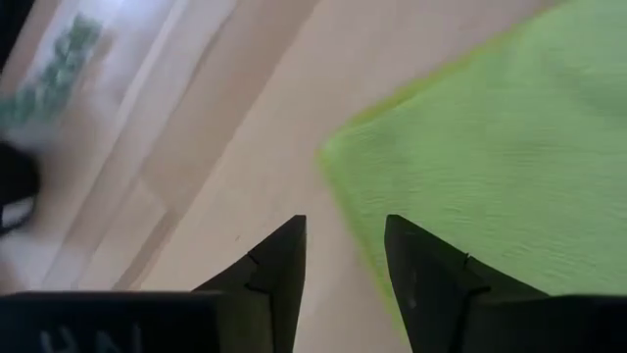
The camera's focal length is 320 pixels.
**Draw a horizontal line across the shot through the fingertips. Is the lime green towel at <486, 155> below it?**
No

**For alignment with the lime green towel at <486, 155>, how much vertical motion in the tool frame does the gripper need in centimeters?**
2.0 centimetres up

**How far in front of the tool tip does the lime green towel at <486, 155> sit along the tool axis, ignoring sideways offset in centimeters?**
Around 3.2 centimetres

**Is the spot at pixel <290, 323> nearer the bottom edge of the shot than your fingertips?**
Yes

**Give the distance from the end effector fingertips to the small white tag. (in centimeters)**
Around 25.4 centimetres

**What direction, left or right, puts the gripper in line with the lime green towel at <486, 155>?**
Right

